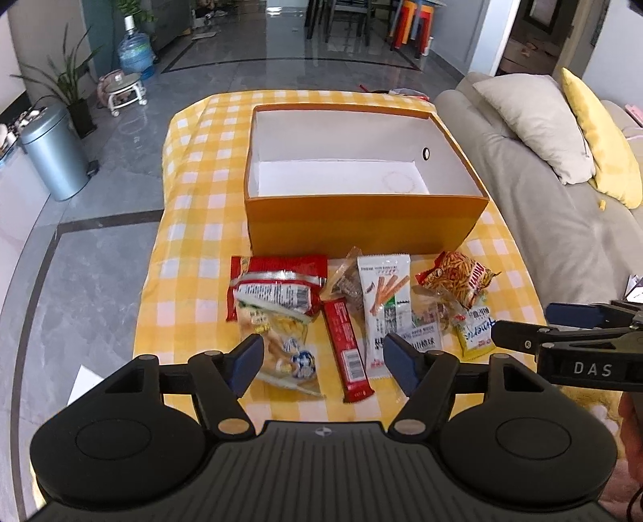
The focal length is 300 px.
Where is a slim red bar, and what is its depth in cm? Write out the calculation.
Location: (347, 353)
Edges: (334, 353), (358, 347)
Size in pixels = √((358 - 334)² + (353 - 347)²) = 25 px
True size ≈ 2.7 cm
Distance from the camera = focal length · true size / size in pixels = 300 · 2.7 / 25 = 32.4 cm
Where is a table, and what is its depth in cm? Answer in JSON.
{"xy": [193, 225], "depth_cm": 40.8}
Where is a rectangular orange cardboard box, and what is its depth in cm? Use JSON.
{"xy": [362, 225], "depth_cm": 34.4}
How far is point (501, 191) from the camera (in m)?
0.651
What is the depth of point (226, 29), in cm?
251.3
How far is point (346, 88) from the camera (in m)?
1.620
